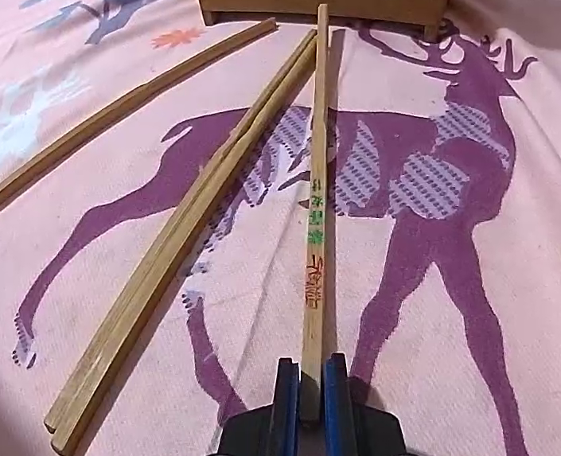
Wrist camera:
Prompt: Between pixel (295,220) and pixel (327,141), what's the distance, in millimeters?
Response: 40 mm

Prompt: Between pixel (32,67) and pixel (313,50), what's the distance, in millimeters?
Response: 185 mm

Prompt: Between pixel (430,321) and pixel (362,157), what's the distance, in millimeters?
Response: 70 mm

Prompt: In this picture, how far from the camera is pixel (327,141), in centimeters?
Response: 18.3 cm

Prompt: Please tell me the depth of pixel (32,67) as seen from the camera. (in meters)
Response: 0.278 m

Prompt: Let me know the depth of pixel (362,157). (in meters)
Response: 0.174 m

